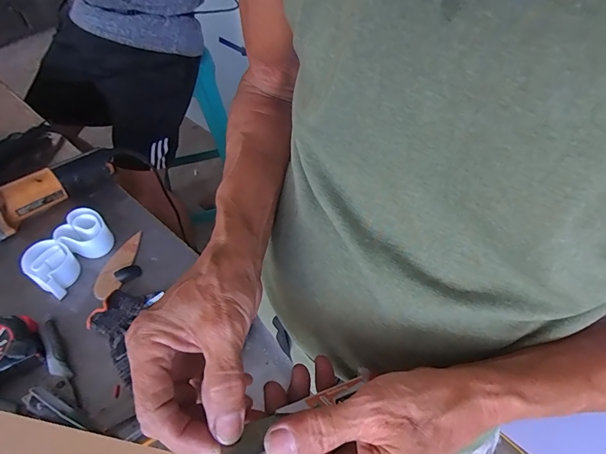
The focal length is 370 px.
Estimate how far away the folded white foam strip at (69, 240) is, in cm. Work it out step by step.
Opposite edges: (101, 216), (35, 283)
Physical size ≈ 14.1 cm
Apparent size = √((101 - 35)² + (283 - 216)²) = 94 px
Distance from the camera = focal length × physical size / apparent size = 370 × 14.1 / 94 = 55.5 cm
